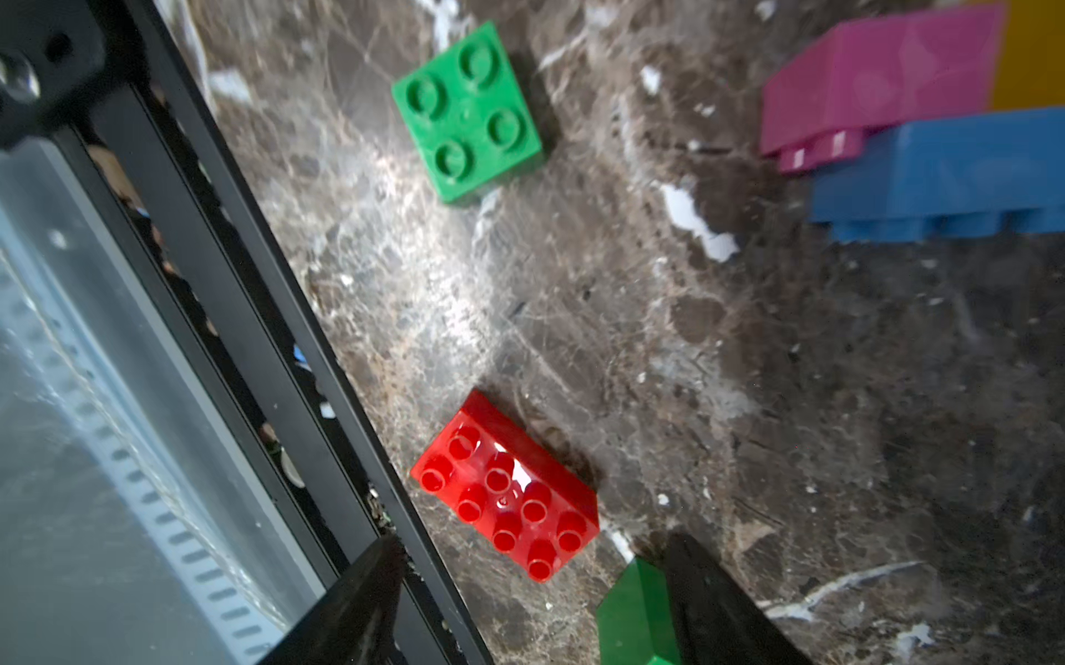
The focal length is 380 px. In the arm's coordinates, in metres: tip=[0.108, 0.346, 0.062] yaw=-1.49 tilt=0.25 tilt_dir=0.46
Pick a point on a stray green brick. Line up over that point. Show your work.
Stray green brick: at (634, 615)
Spot straight below the gripper: (539, 478)
Offset right in the picture ≈ 0.034 m
Offset up in the picture ≈ -0.049 m
Picture right, in the arm's axes = (cos(yaw), sin(yaw)) = (cos(-1.49), sin(-1.49)) = (0.081, -0.997)
Picture up, in the arm's axes = (-sin(yaw), cos(yaw)) = (0.997, 0.081)
Move = offset right × picture right + offset up × picture up = 0.034 × (0.081, -0.997) + (-0.049) × (0.997, 0.081) = (-0.046, -0.038) m
Target = tip + move = (0.108, 0.346) + (-0.046, -0.038) = (0.062, 0.308) m
Length of the move = √((-0.046)² + (-0.038)²) = 0.060 m
Lined up already (within 0.02 m)? 0.060 ≥ 0.02, so no
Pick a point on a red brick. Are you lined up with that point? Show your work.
Red brick: at (507, 489)
Spot straight below the gripper: (539, 478)
Offset right in the picture ≈ -0.011 m
Offset up in the picture ≈ -0.002 m
Picture right, in the arm's axes = (cos(yaw), sin(yaw)) = (cos(-1.49), sin(-1.49)) = (0.081, -0.997)
Picture up, in the arm's axes = (-sin(yaw), cos(yaw)) = (0.997, 0.081)
Move = offset right × picture right + offset up × picture up = -0.011 × (0.081, -0.997) + (-0.002) × (0.997, 0.081) = (-0.003, 0.011) m
Target = tip + move = (0.108, 0.346) + (-0.003, 0.011) = (0.105, 0.357) m
Length of the move = √((-0.003)² + 0.011²) = 0.011 m
Lined up (within 0.02 m)? 0.011 < 0.02, so yes
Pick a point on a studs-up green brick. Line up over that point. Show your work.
Studs-up green brick: at (467, 109)
Spot straight below the gripper: (539, 478)
Offset right in the picture ≈ -0.021 m
Offset up in the picture ≈ 0.105 m
Picture right, in the arm's axes = (cos(yaw), sin(yaw)) = (cos(-1.49), sin(-1.49)) = (0.081, -0.997)
Picture up, in the arm's axes = (-sin(yaw), cos(yaw)) = (0.997, 0.081)
Move = offset right × picture right + offset up × picture up = -0.021 × (0.081, -0.997) + 0.105 × (0.997, 0.081) = (0.103, 0.029) m
Target = tip + move = (0.108, 0.346) + (0.103, 0.029) = (0.211, 0.375) m
Length of the move = √(0.103² + 0.029²) = 0.107 m
Lined up already (within 0.02 m)? 0.107 ≥ 0.02, so no
